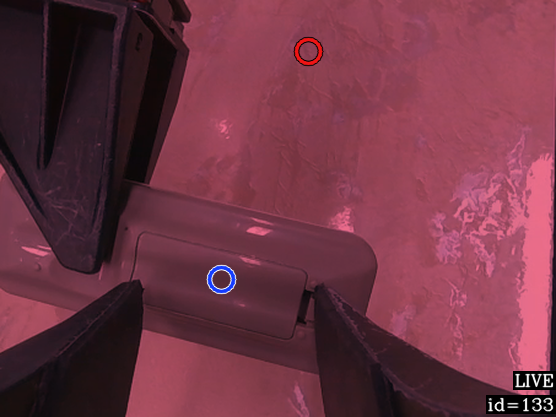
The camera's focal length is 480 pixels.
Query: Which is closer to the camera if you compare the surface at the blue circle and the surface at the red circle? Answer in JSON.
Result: {"answer": "surface at the blue circle"}
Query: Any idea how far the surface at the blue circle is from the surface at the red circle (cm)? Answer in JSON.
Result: {"answer_cm": 23.0}
